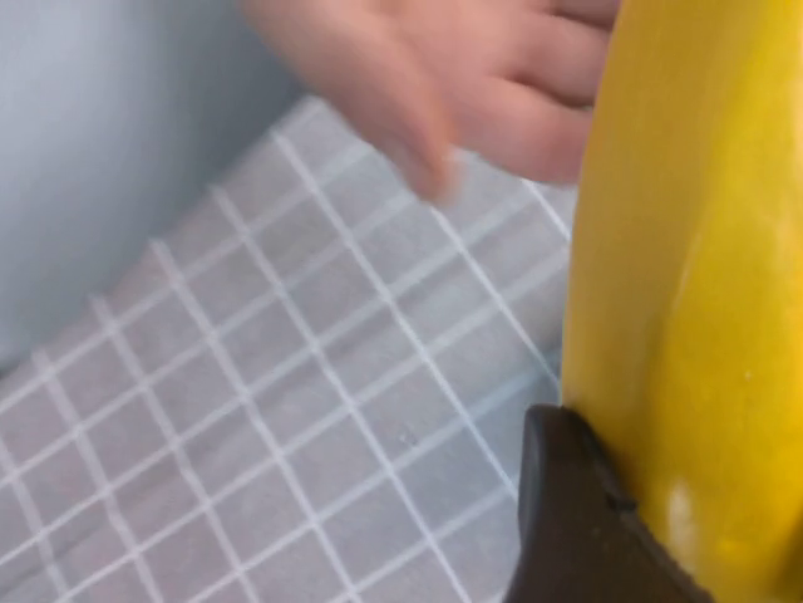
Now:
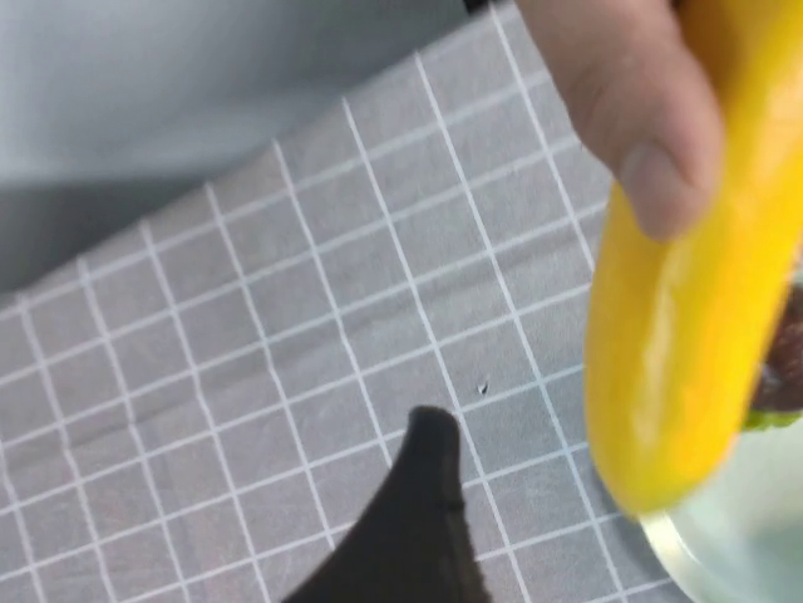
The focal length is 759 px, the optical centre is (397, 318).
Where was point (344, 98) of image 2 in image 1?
[215, 182]
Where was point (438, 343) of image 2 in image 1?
[353, 401]
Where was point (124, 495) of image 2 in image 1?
out of view
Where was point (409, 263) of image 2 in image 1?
[309, 325]
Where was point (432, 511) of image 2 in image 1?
on the gripper
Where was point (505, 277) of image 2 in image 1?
[406, 317]
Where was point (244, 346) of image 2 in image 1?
[154, 454]
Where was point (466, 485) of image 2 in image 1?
[412, 549]
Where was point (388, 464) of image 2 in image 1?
[326, 546]
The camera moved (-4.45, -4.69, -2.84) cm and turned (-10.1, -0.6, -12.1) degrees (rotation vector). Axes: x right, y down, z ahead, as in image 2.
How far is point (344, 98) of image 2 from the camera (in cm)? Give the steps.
Match in image 1: (215, 182)
Lens distortion: small
Corrected for the turn = (215, 182) rotated by (10.1, 0.6, 12.1) degrees = (263, 2)
Shift in y = 2 - 98 = -96 px
Pixels from centre = 2 - 318 = -316 px
Depth = (focal length × move down - pixels from centre × move ahead) / shift = (759 × (-4.69) - (-316) × (-2.84)) / (-96) = (-3559.71 - 897.44) / (-96) = -4457.15 / (-96) = 46.4 cm
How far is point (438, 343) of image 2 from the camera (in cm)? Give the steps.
Match in image 1: (353, 401)
Lens distortion: small
Corrected for the turn = (353, 401) rotated by (10.1, 0.6, 12.1) degrees = (359, 258)
Shift in y = 258 - 343 = -85 px
Pixels from centre = 258 - 318 = -60 px
Depth = (focal length × move down - pixels from centre × move ahead) / shift = (759 × (-4.69) - (-60) × (-2.84)) / (-85) = (-3559.71 - 170.4) / (-85) = -3730.11 / (-85) = 43.9 cm
